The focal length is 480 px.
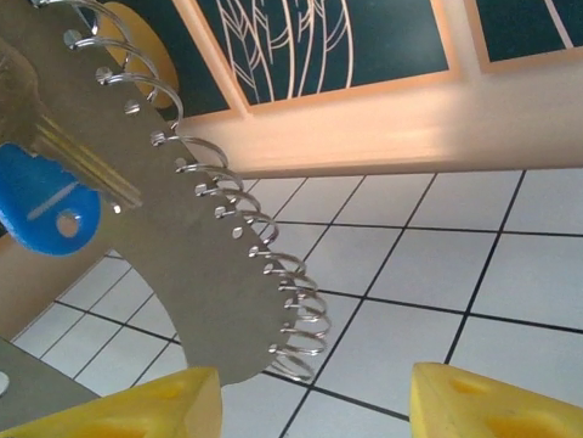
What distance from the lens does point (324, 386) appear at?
0.393 meters

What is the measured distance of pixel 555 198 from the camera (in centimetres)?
44.6

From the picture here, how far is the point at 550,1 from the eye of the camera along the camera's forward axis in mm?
412

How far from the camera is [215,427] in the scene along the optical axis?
0.091m

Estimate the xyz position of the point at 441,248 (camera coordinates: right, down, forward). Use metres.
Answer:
(0.145, 0.029, 0.461)

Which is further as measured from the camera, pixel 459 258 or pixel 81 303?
pixel 81 303

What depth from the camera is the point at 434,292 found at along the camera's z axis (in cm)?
42.2

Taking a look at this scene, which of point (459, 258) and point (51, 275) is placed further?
point (51, 275)

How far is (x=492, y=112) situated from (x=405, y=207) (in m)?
0.138

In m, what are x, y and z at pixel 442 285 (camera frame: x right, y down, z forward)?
(0.135, 0.059, 0.424)

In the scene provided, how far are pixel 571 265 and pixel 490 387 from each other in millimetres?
360

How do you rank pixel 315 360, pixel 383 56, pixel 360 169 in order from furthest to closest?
pixel 360 169
pixel 383 56
pixel 315 360

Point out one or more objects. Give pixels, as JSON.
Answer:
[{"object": "keyring", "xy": [202, 275]}, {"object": "keys", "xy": [4, 113]}]

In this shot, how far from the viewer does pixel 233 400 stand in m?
0.423

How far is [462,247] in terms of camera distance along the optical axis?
45.0cm

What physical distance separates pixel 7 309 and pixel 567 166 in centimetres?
77.6

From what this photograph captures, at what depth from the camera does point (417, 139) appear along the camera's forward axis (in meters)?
0.583

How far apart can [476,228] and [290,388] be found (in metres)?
0.232
